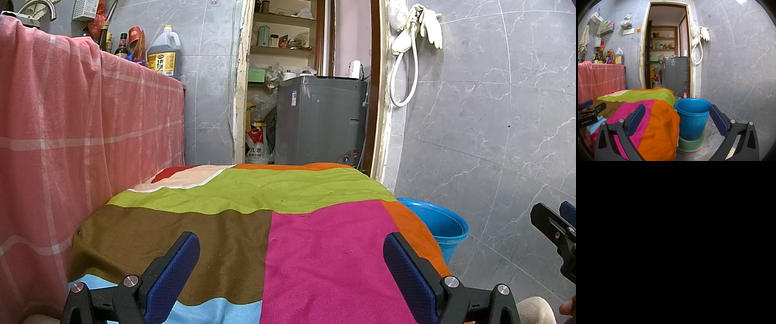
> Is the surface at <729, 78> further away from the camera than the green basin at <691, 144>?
Yes.
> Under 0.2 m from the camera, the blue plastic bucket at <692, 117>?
No.
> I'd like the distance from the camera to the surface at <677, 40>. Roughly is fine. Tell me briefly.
Estimated at 2.08 m.
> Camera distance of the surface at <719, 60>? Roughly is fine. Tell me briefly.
0.68 m or so.
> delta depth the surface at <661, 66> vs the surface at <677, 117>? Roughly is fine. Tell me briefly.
Looks like 1.45 m.
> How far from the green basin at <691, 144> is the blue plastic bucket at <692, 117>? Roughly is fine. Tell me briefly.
Straight line: 0.27 m.
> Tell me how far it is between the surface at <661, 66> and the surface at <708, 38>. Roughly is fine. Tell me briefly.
approx 1.24 m
